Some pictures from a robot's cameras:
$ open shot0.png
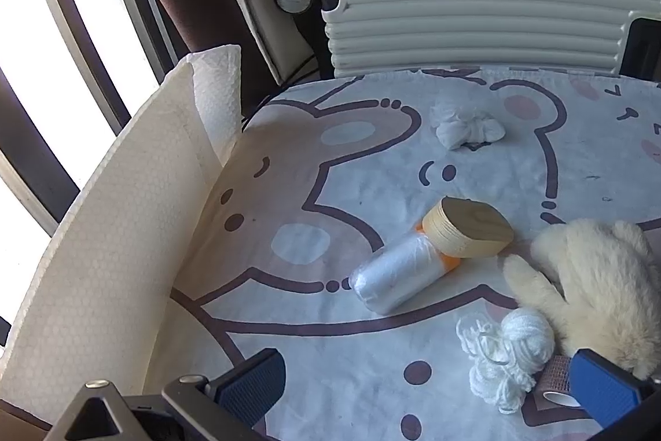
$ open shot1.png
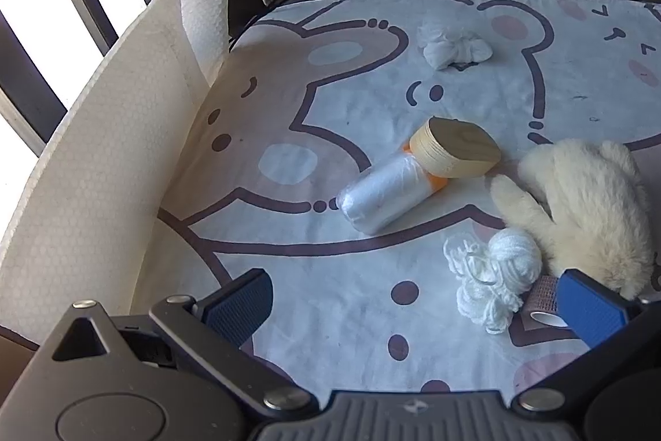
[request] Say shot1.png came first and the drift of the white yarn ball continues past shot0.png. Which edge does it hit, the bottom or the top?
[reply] the bottom
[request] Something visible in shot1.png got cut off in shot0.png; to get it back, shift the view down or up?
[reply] down
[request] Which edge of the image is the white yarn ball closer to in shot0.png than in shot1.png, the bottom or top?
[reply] bottom
